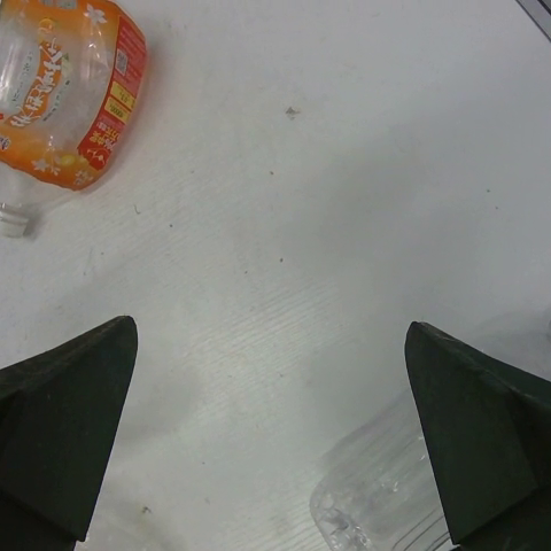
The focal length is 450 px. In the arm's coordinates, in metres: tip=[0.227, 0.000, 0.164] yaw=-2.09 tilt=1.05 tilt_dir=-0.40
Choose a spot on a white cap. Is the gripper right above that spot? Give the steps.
White cap: pixel (2, 223)
Going straight down, the gripper lands at: (323, 340)
Gap right in the picture ≈ -0.244 m
Gap up in the picture ≈ 0.090 m
Picture right, in the arm's axes = (cos(yaw), sin(yaw)) = (cos(-2.09), sin(-2.09)) = (-0.496, -0.868)
Picture up, in the arm's axes = (-sin(yaw), cos(yaw)) = (0.868, -0.496)
Move = gap right × picture right + gap up × picture up = -0.244 × (-0.496, -0.868) + 0.090 × (0.868, -0.496) = (0.199, 0.167) m
New position = tip + move = (0.227, 0.000) + (0.199, 0.167) = (0.426, 0.167) m
Length of the move = √(0.199² + 0.167²) = 0.260 m
Lined up (within 0.02 m)? 0.260 ≥ 0.02, so no
